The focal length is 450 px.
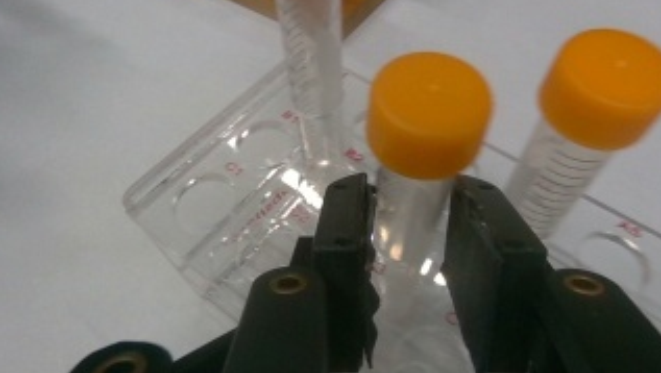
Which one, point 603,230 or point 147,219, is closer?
point 147,219

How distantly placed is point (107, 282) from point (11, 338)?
0.037m

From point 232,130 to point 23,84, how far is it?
187 millimetres

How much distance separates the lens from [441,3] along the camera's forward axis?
28.0 centimetres

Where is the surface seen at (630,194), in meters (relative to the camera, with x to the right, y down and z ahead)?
(0.138, 0.004, 0.198)

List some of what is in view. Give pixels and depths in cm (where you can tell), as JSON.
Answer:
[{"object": "clear rack", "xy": [234, 219]}, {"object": "orange-capped tube", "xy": [422, 142], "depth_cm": 7.1}, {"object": "red-capped tube", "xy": [307, 32], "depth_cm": 11.6}]

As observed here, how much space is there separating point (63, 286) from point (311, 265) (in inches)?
6.05

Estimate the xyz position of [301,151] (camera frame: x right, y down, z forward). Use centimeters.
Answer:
(-0.8, -1.0, 13.4)

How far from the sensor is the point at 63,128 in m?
0.238

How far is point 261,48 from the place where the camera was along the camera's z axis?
26.4cm

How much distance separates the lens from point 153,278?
0.190 metres

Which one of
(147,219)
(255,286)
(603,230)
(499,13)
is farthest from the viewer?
(499,13)

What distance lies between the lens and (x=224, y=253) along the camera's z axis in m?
0.119

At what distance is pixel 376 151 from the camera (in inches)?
2.95

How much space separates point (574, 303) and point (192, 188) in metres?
0.098

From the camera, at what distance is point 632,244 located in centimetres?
18.4

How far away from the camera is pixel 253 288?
7.1cm

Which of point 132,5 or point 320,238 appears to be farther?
point 132,5
